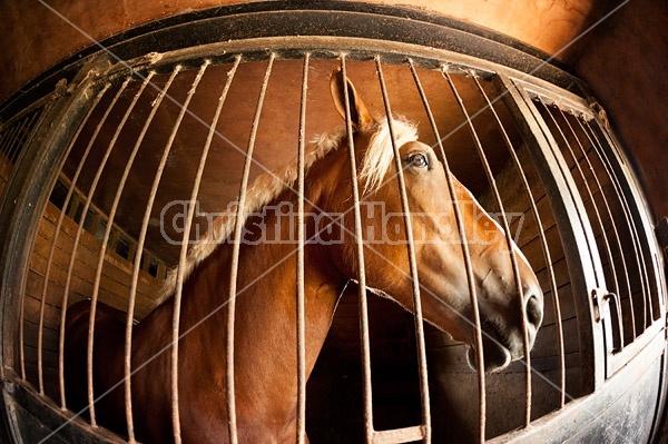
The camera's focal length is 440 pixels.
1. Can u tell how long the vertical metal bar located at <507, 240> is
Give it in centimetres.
96.0
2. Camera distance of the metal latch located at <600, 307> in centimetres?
109.2
